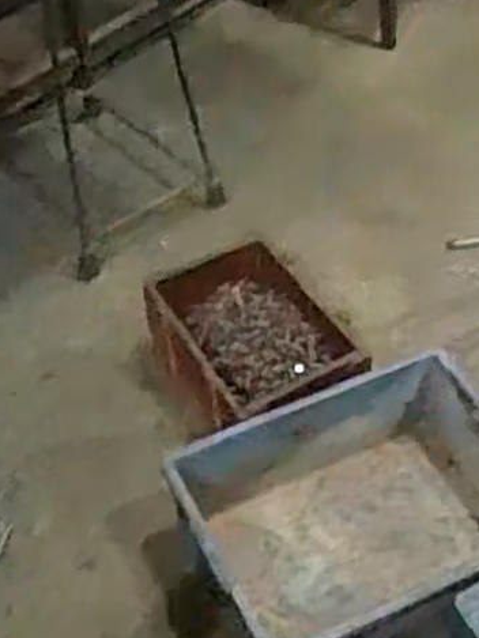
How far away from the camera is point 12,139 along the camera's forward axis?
216.6 centimetres

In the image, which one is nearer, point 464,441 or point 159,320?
point 464,441

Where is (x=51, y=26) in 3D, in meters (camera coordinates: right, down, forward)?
(-0.482, -0.745, 2.523)

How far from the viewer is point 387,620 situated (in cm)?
138.2

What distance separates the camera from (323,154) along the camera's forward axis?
7.225 feet

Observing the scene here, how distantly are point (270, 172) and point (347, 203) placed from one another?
20.1cm

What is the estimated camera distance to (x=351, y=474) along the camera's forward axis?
1.592 meters

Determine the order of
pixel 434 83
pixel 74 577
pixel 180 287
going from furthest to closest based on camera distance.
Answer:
pixel 434 83 → pixel 180 287 → pixel 74 577

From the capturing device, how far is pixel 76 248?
2.057 metres

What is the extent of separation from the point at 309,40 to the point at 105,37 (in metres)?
0.523

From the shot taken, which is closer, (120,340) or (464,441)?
(464,441)

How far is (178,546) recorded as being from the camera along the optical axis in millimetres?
1587

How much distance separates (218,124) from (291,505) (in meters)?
1.042

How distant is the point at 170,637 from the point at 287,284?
65.9 centimetres

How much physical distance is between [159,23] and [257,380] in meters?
1.247

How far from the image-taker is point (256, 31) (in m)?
2.530

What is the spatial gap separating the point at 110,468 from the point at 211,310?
0.333 metres

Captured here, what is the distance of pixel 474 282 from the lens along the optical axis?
1.872 m

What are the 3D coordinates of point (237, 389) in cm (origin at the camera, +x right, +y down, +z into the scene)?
(-0.4, 11.7, 160.6)

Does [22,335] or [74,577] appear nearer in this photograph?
[74,577]

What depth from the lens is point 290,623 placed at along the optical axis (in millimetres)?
1443

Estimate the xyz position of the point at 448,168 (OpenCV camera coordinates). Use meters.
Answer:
(0.449, -0.324, 2.140)

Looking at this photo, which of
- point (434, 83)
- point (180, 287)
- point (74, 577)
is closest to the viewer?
point (74, 577)
